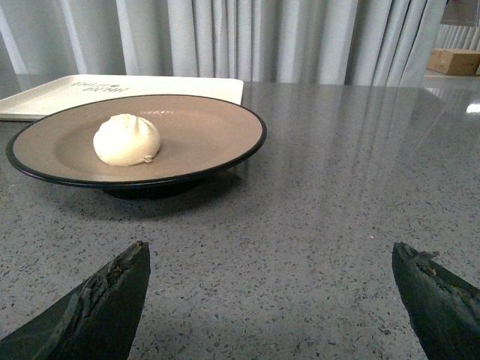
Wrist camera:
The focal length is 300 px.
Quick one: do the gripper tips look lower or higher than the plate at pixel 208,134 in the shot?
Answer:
lower
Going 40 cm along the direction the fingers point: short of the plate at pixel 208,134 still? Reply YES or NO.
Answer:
NO
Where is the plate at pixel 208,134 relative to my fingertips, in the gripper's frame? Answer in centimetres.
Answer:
left 4.3 cm, down 4.8 cm and forward 23.4 cm
